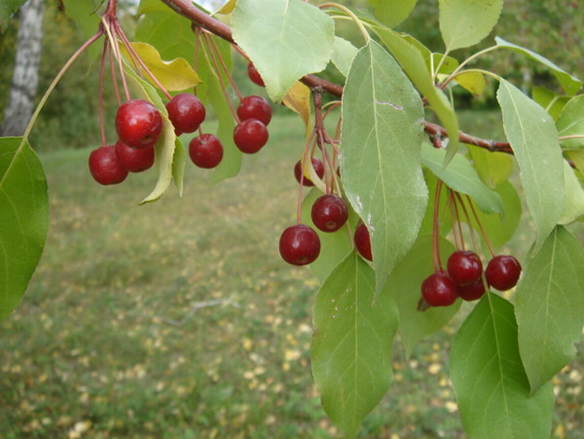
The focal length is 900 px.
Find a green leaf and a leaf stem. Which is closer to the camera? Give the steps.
Green leaf: at (383, 155), depth ≈ 21.9 cm
Leaf stem: at (58, 80), depth ≈ 25.0 cm
Compare the depths: 21.9 < 25.0
Closer to the camera: green leaf
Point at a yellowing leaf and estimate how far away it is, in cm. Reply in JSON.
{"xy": [164, 68], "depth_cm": 25.6}
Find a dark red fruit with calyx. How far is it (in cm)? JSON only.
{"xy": [138, 123], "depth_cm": 22.6}
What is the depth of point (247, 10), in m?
0.22
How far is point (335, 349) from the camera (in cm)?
26.5
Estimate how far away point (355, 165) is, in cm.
21.7
